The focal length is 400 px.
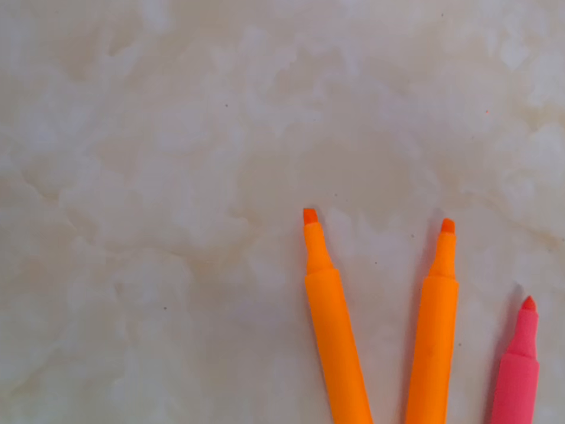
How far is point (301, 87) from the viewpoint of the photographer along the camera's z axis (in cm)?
19.0

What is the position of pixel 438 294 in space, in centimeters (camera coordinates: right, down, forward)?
(6.6, 3.3, 16.3)

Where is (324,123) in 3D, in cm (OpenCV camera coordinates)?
(2.0, -3.8, 18.7)

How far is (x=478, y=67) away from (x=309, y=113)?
0.092m

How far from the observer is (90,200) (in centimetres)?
16.9

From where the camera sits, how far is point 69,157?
6.78 inches

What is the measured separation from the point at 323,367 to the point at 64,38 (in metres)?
0.175

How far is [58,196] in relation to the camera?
6.61 inches

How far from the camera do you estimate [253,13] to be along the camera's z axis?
0.644 ft

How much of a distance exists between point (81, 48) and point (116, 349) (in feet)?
0.403

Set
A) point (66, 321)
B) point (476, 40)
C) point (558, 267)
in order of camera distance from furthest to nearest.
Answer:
point (476, 40) → point (558, 267) → point (66, 321)

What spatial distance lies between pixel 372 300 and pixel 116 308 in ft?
0.349

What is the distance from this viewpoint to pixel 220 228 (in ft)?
0.562

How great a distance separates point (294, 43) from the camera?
0.195 meters

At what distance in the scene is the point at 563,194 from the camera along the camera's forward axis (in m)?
0.192

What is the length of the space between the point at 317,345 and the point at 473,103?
0.444 feet

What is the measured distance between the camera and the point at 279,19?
19.7 cm

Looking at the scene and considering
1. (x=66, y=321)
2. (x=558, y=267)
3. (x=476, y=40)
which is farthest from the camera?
(x=476, y=40)

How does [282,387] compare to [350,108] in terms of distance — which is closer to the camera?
[282,387]

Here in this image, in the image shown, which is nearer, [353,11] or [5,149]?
[5,149]

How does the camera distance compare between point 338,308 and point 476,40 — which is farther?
point 476,40

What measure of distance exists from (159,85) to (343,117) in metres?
0.084

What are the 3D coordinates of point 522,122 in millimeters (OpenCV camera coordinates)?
(122, -42, 199)
